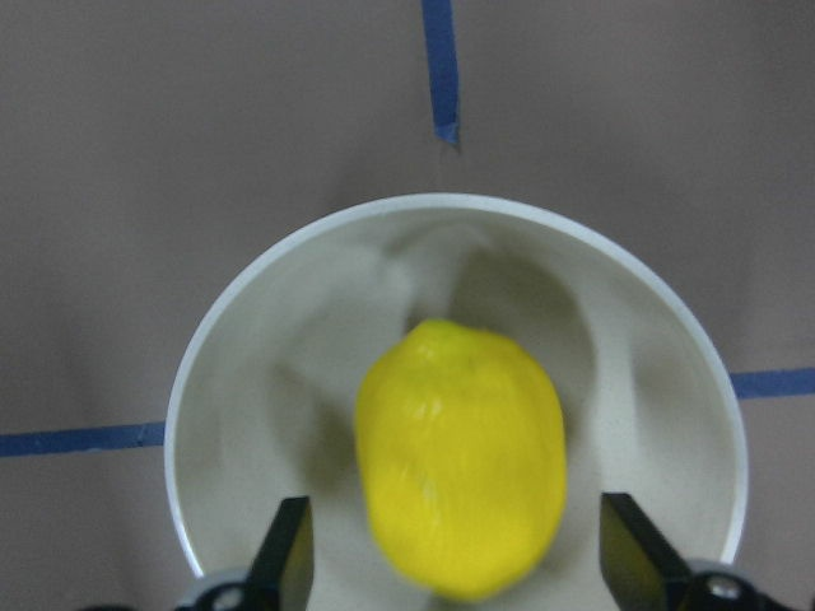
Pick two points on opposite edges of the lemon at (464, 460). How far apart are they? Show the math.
True size ≈ 6.5 cm
Edge pixels: (357, 460), (567, 460)
Size in pixels = 567 - 357 = 210 px
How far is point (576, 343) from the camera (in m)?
0.213
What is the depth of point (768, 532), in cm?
22.0
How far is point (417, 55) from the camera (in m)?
0.201
